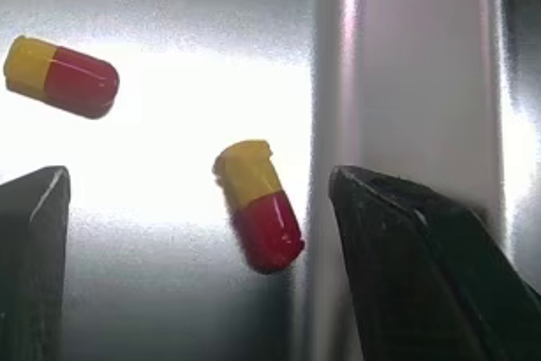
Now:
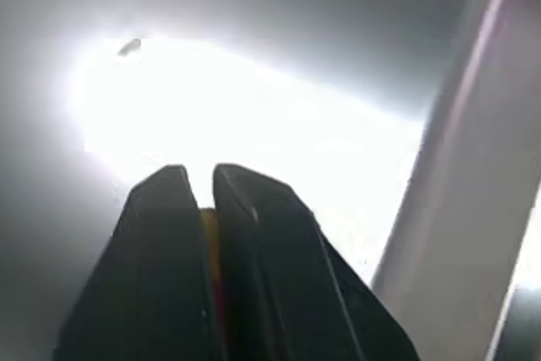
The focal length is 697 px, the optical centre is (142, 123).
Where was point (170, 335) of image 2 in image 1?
on the gripper
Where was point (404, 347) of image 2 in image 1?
on the gripper
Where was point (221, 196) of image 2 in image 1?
on the gripper
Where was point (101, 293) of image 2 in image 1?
on the gripper
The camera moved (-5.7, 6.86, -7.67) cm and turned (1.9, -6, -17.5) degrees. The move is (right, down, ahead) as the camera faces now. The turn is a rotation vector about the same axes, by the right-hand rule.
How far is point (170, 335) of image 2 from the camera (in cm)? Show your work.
In image 1: it moves with the camera, so can't triangulate
Depth ≈ 6.3 cm
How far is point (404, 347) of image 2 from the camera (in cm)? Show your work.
In image 1: it moves with the camera, so can't triangulate
Depth ≈ 6.4 cm
